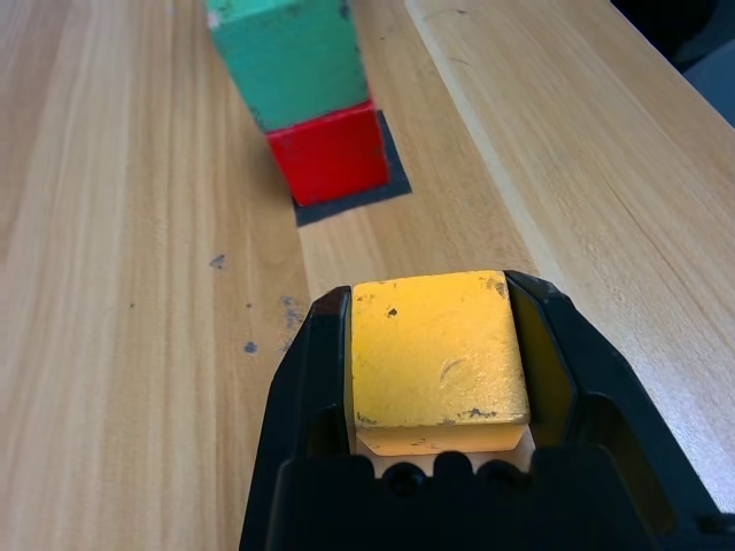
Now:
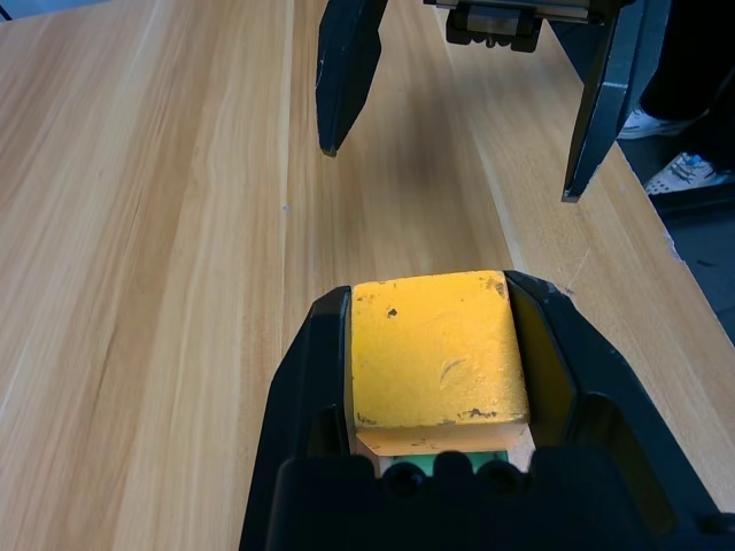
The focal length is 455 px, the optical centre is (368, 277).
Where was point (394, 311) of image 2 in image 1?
moved
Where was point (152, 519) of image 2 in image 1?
[35, 279]
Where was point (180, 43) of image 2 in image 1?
out of view
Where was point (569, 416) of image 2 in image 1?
on the gripper
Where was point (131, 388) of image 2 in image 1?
[11, 183]
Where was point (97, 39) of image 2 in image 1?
out of view
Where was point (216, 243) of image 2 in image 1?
[99, 54]
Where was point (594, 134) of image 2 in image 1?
moved
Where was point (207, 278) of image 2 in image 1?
[90, 82]
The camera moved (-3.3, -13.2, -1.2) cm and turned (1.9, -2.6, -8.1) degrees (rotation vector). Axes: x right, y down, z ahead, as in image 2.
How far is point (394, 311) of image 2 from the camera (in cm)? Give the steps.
Same point in image 1: it moved, so can't triangulate
Depth by eye ≈ 12.1 cm
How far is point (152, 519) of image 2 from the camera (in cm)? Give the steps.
Same point in image 1: (35, 279)
Lens distortion: small
Without the rotation = (35, 279) rotated by (-1.9, 2.6, 8.1) degrees = (68, 250)
Disparity in y = 250 - 519 = -269 px
Pixels from centre = 250 - 277 = -27 px
Depth = (focal length · move down - pixels from centre · move ahead) / disparity = (455 · (-13.2) - (-27) · (-1.2)) / (-269) = (-6006 - 32.4) / (-269) = -6038.4 / (-269) = 22.4 cm
